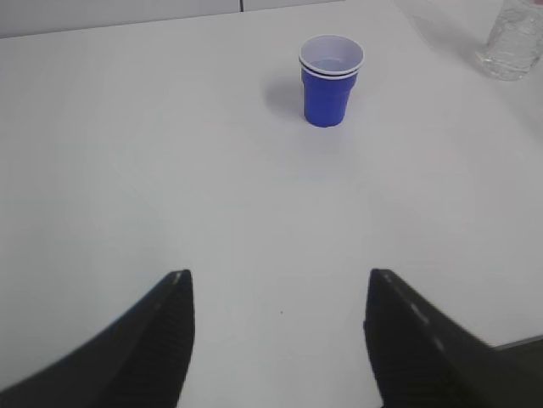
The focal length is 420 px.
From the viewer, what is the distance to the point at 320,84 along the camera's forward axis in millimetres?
447

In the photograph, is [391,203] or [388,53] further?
[388,53]

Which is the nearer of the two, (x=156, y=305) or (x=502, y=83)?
(x=156, y=305)

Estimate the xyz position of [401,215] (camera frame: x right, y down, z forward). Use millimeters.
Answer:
(131, 25, 421)

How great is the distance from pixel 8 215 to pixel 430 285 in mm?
414

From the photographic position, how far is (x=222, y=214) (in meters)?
0.423

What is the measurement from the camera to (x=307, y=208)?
42.7 centimetres

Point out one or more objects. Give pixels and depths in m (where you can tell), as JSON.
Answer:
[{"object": "cup", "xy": [330, 81], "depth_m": 0.439}, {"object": "little water", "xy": [332, 64]}]

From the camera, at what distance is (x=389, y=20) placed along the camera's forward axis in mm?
652

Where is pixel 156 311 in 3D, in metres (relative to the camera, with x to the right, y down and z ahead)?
(-0.025, 0.027, 0.092)

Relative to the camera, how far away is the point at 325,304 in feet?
1.193

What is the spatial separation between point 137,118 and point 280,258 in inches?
10.22

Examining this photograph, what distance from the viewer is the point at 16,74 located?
56.7cm

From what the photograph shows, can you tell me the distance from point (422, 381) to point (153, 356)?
5.4 centimetres

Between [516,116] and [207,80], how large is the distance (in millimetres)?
391

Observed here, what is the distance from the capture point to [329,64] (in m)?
0.488

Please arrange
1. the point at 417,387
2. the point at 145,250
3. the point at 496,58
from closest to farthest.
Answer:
1. the point at 417,387
2. the point at 145,250
3. the point at 496,58

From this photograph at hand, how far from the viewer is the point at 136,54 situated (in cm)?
59.6
